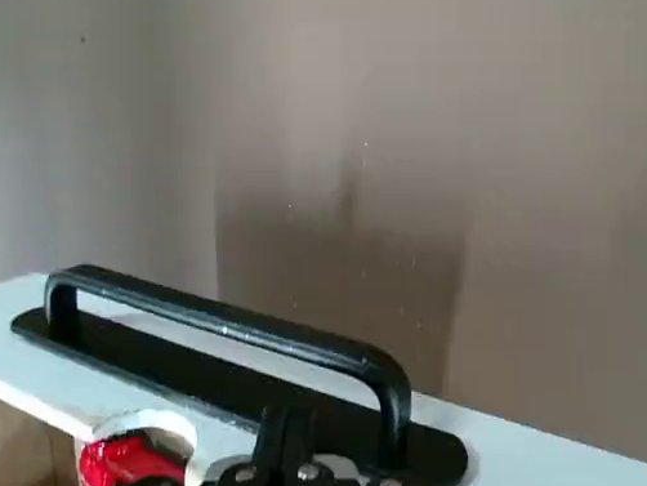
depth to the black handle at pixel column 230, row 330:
15.5 cm
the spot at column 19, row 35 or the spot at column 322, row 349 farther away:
The spot at column 19, row 35
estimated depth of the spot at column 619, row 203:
25.1 cm
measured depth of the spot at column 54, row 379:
17.6 cm
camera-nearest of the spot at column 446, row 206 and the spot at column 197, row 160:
The spot at column 446, row 206
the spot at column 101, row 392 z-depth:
17.1 cm
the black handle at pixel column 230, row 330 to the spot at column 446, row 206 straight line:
17.4 cm
